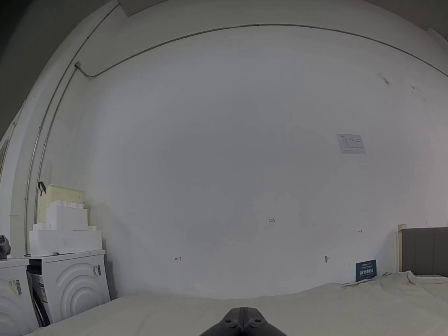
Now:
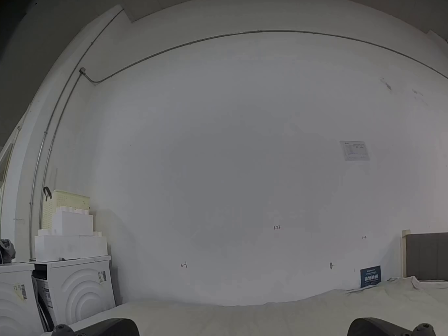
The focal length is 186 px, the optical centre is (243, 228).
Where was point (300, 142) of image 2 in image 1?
[295, 134]
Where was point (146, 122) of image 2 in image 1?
[140, 115]
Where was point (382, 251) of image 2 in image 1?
[378, 245]
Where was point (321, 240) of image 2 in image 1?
[316, 233]
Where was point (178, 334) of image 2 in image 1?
[171, 328]
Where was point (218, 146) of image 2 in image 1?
[212, 138]
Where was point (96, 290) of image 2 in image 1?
[91, 284]
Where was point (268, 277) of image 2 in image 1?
[263, 270]
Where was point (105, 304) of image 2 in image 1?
[100, 298]
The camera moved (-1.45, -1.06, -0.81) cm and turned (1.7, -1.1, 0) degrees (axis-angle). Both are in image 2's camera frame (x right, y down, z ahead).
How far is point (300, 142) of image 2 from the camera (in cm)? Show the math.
In image 1: (295, 134)
Lens distortion: too large to triangulate
Depth: about 118.4 cm
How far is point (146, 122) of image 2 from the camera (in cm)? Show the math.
In image 1: (140, 115)
Lens distortion: too large to triangulate
Depth: about 132.6 cm
